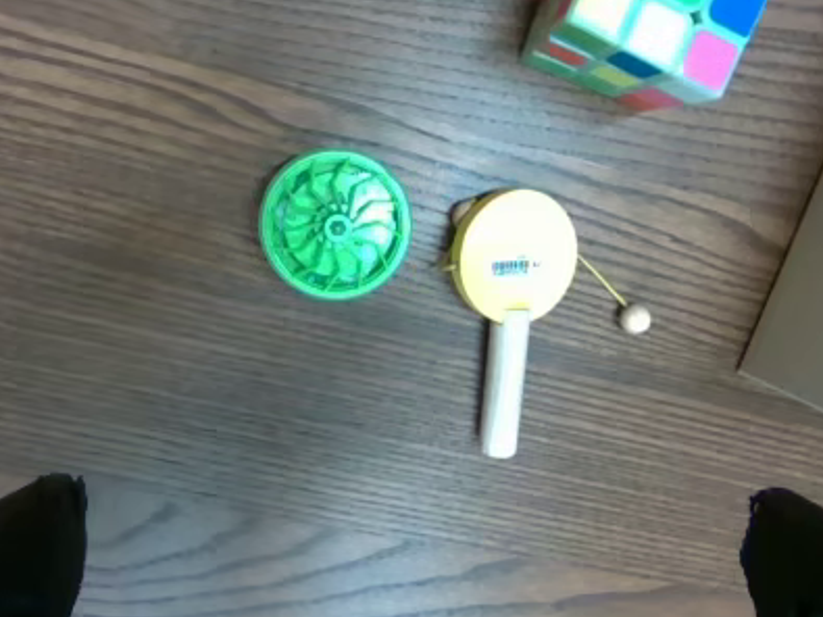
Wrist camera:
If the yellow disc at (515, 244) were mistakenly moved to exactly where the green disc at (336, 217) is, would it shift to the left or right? Left
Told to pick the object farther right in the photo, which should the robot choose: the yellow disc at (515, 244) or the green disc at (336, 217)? The yellow disc
